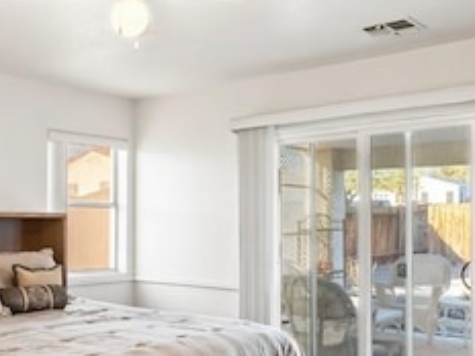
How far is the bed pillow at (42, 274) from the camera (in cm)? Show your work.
Opposite edges: (14, 276), (64, 276)
Real size: about 33.7 cm
Apparent size = 64 - 14 = 50 px
Focal length: about 640 px
Distance from the camera = focal length * real size / apparent size = 640 * 33.7 / 50 = 431.4 cm
